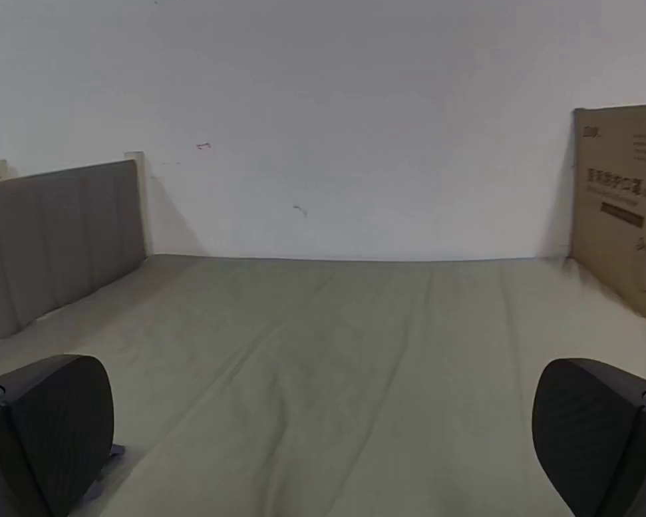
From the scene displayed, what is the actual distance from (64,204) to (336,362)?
0.822m

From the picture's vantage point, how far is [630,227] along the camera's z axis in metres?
0.761

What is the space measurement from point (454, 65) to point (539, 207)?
54.7 centimetres

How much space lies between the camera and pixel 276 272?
1155mm

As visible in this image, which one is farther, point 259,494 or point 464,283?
point 464,283

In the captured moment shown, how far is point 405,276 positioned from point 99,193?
95.6 centimetres

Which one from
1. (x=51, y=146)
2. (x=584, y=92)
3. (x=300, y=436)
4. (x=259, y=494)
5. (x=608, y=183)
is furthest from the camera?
(x=51, y=146)

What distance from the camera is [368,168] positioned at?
1.156 m

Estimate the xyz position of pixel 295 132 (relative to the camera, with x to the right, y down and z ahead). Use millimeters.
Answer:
(-88, -397, 1151)

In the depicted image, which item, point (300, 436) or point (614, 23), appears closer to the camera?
point (300, 436)

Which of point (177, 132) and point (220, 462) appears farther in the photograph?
point (177, 132)

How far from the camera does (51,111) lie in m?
1.245

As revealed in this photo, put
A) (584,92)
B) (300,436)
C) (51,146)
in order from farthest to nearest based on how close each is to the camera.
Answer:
(51,146)
(584,92)
(300,436)

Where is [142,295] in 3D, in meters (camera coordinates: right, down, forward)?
(-0.500, 0.119, 0.985)

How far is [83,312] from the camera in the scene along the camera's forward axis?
86.3 centimetres

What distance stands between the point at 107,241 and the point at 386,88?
1003 millimetres

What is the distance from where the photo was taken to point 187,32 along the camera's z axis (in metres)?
1.083

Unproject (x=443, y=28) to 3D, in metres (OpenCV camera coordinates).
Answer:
(0.380, -0.694, 0.976)

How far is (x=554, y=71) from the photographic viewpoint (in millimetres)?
963

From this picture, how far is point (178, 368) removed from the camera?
2.200ft

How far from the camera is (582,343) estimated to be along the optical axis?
64.8 centimetres

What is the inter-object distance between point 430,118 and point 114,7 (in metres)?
1.252

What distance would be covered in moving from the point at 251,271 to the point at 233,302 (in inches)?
8.63
